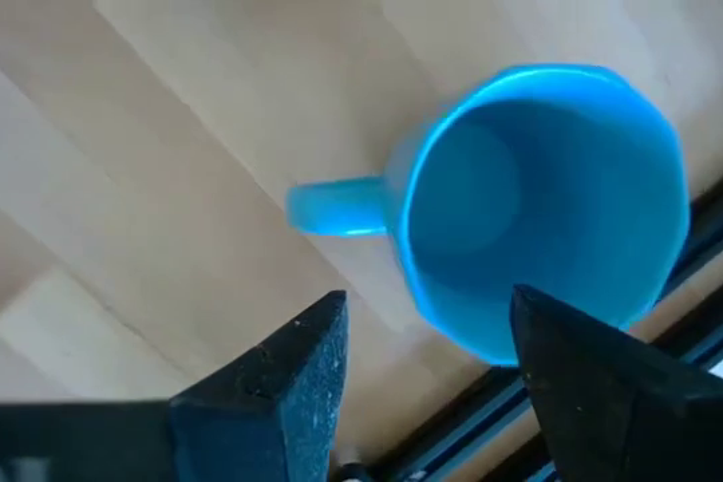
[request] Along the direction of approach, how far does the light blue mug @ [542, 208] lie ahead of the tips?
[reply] roughly 0.09 m
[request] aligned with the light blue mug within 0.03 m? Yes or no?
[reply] no
